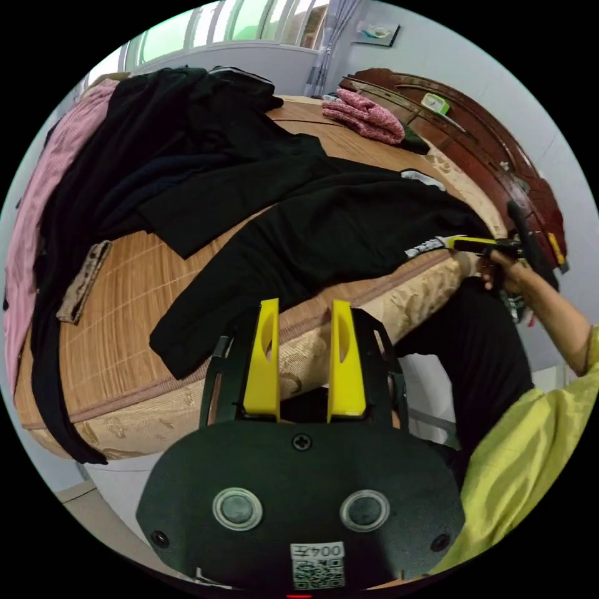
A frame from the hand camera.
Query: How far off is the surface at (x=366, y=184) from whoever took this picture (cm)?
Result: 39.9 cm.
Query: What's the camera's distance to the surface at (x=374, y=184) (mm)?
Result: 397 mm.
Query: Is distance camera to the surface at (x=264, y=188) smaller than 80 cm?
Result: Yes.
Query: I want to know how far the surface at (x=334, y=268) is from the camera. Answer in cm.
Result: 30.4 cm.
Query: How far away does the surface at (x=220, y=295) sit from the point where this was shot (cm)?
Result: 25.2 cm.
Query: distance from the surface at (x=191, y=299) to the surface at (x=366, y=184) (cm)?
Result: 50.1 cm.
